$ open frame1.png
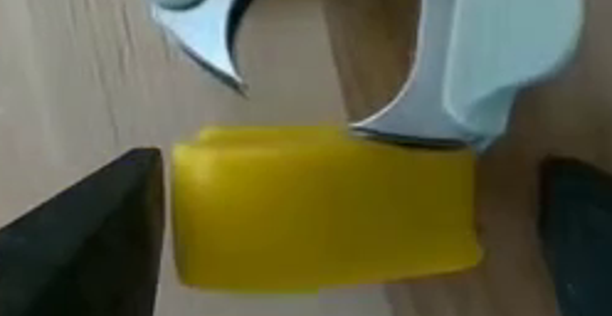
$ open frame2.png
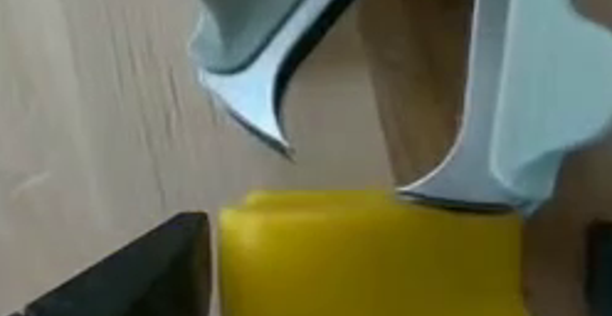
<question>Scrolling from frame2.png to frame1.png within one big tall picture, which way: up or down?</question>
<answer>down</answer>
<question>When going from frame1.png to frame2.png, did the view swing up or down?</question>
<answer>up</answer>
